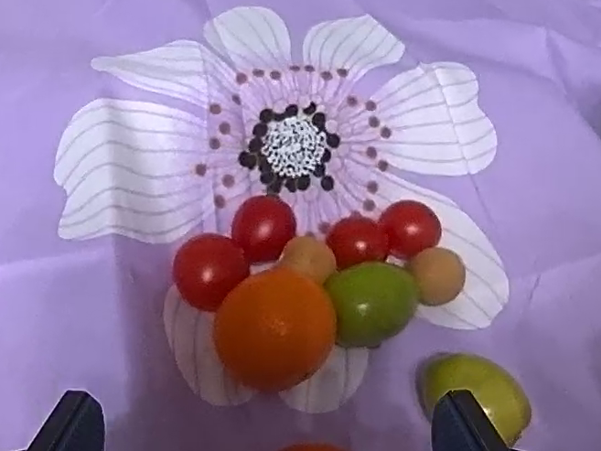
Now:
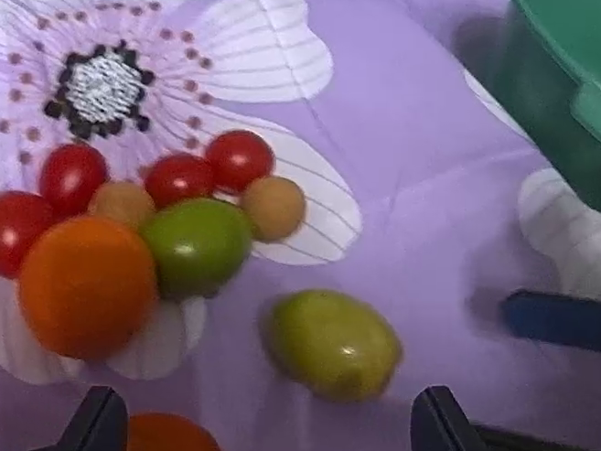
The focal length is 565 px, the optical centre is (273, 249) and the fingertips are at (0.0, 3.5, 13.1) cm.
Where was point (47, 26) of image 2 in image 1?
[244, 80]
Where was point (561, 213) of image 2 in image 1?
out of view
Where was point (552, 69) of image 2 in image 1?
out of view
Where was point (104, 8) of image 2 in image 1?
[297, 69]
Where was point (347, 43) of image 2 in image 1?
[509, 124]
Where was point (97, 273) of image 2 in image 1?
[288, 319]
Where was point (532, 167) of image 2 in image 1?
out of view
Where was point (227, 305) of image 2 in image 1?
[388, 357]
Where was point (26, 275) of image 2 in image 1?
[223, 312]
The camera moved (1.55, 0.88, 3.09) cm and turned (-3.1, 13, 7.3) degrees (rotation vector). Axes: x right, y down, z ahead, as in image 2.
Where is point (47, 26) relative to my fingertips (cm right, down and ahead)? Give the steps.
Same point in image 1: (244, 80)
Lens distortion: too large to triangulate
Estimated depth ≈ 22.7 cm
Right of the camera ≈ -10.3 cm
Down from the camera ≈ -10.1 cm
Offset = (right, down, depth) − fingertips = (-10.3, -10.1, 22.7) − (0.0, 3.5, 13.1) = (-10.3, -13.6, 9.6) cm
Would closing now pinch that exact spot? no
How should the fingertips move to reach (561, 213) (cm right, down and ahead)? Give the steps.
Same point in image 1: out of view, so can't triangulate
Estimated depth ≈ 23.5 cm
Right of the camera ≈ 13.2 cm
Down from the camera ≈ -1.7 cm
Offset = (right, down, depth) − fingertips = (13.2, -1.7, 23.5) − (0.0, 3.5, 13.1) = (13.2, -5.2, 10.4) cm
Would closing now pinch that exact spot? no
